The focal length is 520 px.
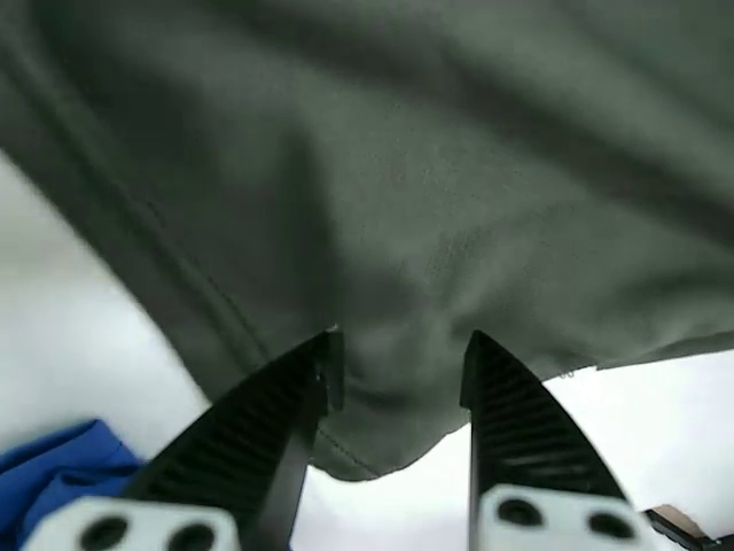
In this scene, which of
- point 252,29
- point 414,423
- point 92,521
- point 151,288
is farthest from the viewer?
point 414,423

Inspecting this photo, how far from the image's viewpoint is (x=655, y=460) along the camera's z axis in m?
0.214

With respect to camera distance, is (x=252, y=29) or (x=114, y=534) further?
(x=252, y=29)

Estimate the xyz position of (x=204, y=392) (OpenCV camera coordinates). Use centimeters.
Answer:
(-4.9, 3.5, 15.6)

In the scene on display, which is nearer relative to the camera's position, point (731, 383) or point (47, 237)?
point (47, 237)

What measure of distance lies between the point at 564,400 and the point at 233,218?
0.130 m

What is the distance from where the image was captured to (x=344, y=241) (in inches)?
5.24

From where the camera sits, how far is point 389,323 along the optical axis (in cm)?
14.8

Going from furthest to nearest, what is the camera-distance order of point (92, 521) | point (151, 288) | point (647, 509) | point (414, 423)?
point (647, 509)
point (414, 423)
point (151, 288)
point (92, 521)

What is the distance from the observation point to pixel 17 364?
143mm

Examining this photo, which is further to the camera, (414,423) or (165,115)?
(414,423)

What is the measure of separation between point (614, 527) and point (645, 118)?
96 mm

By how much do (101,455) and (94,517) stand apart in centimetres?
9.8

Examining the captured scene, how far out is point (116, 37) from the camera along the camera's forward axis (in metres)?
0.104

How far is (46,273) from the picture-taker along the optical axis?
129 mm

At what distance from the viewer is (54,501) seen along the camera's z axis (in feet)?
0.499

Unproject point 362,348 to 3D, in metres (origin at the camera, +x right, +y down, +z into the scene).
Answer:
(-0.001, 0.021, 0.152)

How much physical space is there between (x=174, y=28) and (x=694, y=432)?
0.743 ft

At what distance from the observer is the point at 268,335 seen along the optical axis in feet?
0.495

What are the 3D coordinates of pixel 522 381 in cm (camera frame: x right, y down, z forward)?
(3.2, 2.2, 10.8)

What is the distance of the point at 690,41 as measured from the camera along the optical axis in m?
0.118

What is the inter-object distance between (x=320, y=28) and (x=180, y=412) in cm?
11.9

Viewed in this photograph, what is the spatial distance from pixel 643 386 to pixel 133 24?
0.189 metres
